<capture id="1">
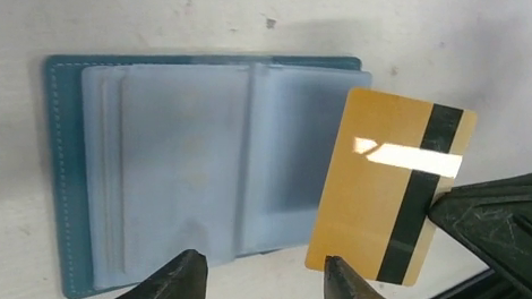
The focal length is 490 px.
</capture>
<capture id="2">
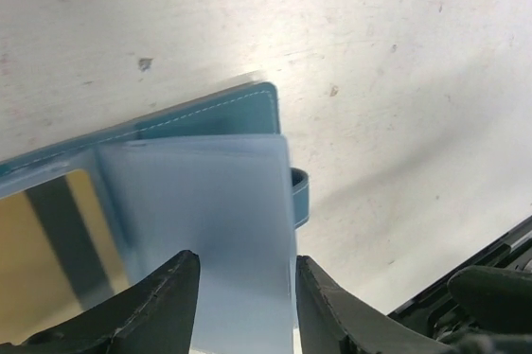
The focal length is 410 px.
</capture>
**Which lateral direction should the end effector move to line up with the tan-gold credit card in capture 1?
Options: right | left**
right

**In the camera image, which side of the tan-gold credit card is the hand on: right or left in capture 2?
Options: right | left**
right

